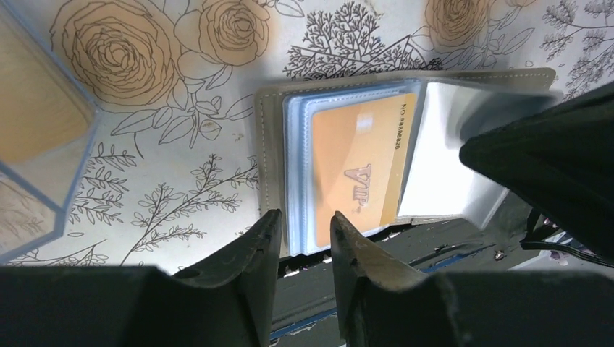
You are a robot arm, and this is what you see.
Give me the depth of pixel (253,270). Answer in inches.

3 in.

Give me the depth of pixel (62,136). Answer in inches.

4 in.

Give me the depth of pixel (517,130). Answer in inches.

5 in.

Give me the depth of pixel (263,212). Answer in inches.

7 in.

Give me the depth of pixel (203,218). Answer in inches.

6 in.

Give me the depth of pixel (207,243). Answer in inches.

7 in.

